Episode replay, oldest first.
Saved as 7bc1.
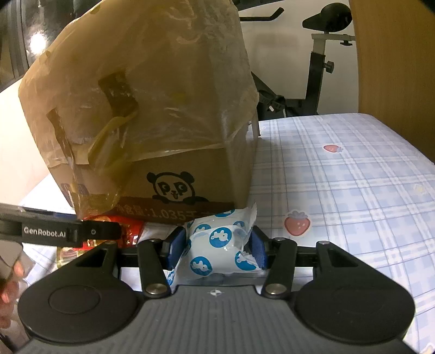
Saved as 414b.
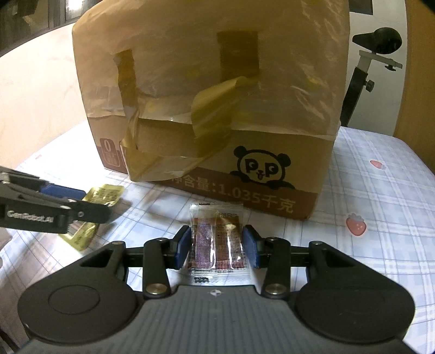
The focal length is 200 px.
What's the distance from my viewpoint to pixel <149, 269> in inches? 2.7 inches
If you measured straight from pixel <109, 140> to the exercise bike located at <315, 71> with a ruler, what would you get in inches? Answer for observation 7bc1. 36.6 inches
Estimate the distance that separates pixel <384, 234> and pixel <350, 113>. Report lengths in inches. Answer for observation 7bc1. 14.6 inches
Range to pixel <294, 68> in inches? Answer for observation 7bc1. 41.4 inches
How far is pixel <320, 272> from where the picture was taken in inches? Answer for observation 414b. 2.4 inches
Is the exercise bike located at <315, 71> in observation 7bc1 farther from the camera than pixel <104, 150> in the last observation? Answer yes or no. Yes
